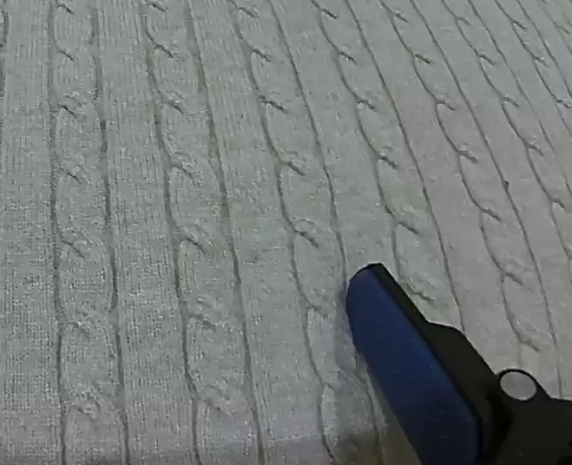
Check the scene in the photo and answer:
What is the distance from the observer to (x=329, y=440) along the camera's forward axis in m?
0.111

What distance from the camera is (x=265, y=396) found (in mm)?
112

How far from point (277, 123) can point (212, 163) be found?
2.2cm

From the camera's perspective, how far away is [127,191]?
121 mm

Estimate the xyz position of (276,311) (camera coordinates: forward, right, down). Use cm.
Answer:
(12.0, -0.2, 1.8)

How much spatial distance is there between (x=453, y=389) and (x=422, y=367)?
0.011 meters

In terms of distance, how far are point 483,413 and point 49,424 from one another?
0.264 ft

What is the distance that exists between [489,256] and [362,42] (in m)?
0.076

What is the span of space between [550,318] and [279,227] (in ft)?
0.269

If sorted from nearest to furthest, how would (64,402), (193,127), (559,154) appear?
(64,402), (193,127), (559,154)

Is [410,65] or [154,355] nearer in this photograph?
[154,355]

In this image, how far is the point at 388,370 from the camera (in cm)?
10.6

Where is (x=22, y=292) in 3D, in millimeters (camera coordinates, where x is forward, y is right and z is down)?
(105, -56, 15)

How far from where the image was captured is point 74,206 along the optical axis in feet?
0.380

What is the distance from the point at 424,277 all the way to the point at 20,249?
3.82 inches

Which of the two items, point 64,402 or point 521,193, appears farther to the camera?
point 521,193

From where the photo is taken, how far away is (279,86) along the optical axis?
0.145 m

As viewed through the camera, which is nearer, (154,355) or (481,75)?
(154,355)

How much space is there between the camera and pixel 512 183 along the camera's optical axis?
0.151 meters

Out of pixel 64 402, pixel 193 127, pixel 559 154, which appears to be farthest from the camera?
pixel 559 154

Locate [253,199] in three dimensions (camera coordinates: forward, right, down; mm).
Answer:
(129, -8, -8)

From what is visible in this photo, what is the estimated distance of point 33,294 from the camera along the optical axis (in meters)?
0.106

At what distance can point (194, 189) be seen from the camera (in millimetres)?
126
